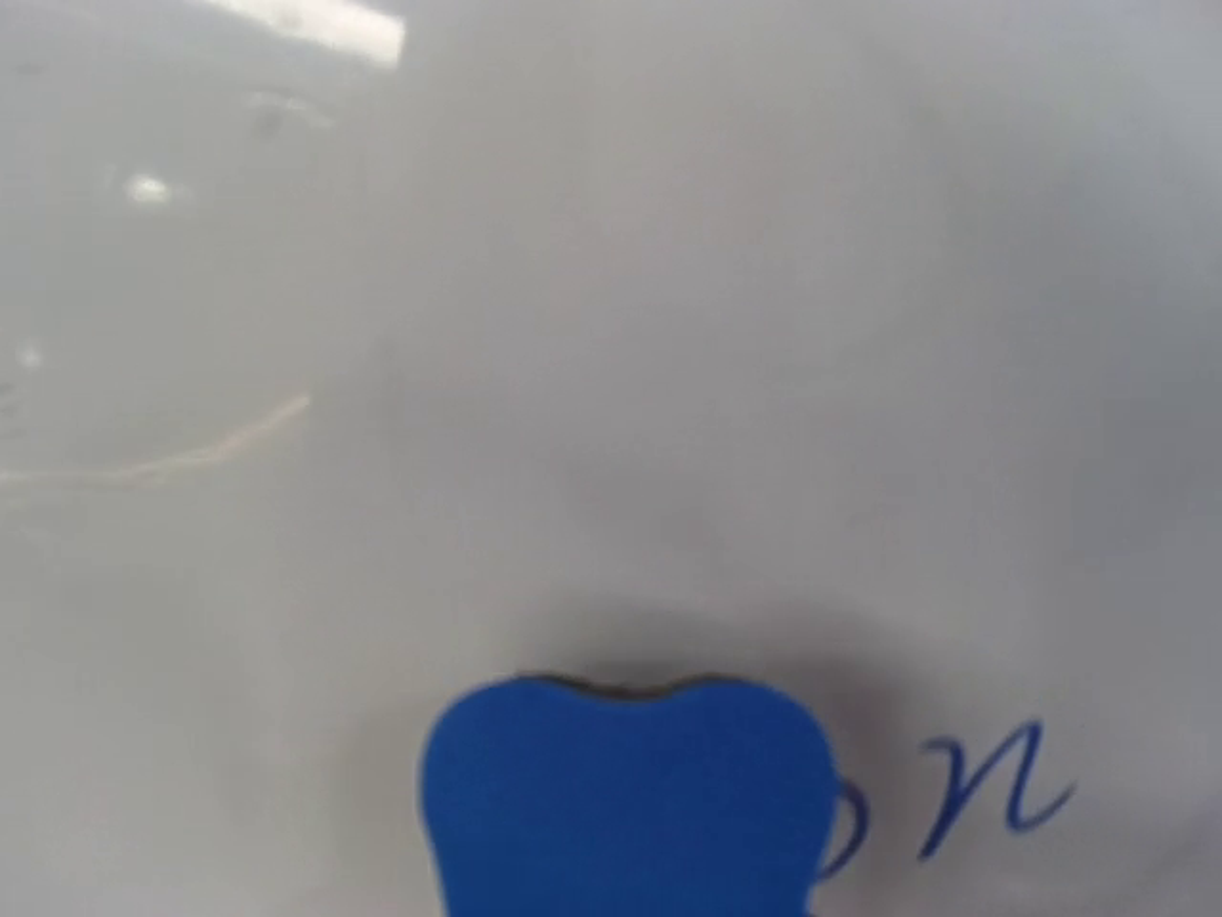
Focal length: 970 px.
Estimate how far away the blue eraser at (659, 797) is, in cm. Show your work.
Actual span: about 3.5 cm
Edge pixels: (422, 797), (835, 797)
Span in pixels = 835 - 422 = 413 px
Depth = focal length * actual span / span in pixels = 970 * 3.5 / 413 = 8.2 cm
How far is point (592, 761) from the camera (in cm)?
7.9
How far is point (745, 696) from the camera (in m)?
0.083
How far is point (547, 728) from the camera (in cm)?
8.0
